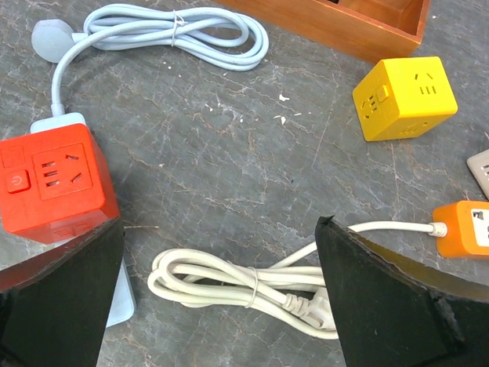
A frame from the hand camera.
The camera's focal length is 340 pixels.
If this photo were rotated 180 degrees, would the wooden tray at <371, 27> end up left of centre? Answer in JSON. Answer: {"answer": "yes"}
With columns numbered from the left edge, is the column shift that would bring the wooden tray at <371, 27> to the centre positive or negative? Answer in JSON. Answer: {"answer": "negative"}
